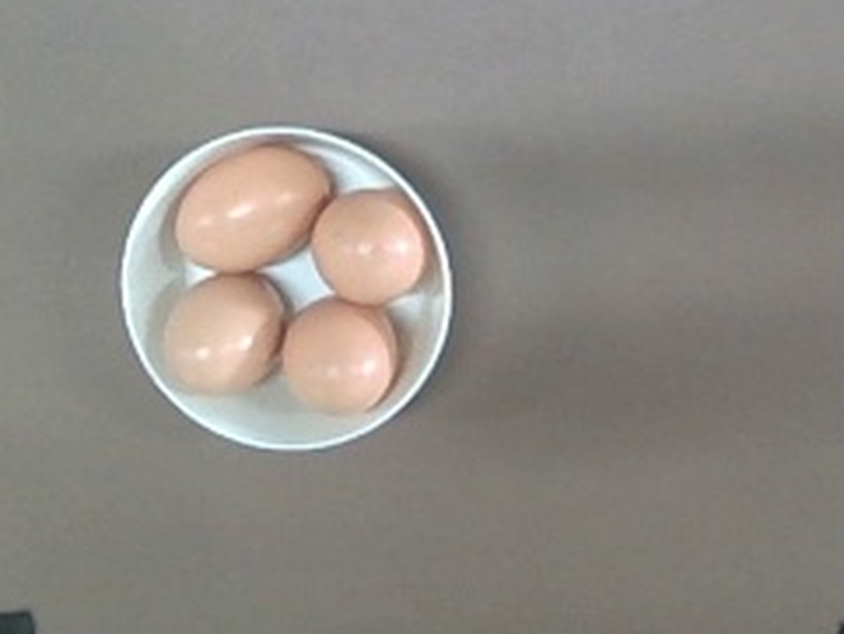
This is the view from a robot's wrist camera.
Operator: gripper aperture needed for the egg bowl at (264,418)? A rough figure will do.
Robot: 0.12 m.
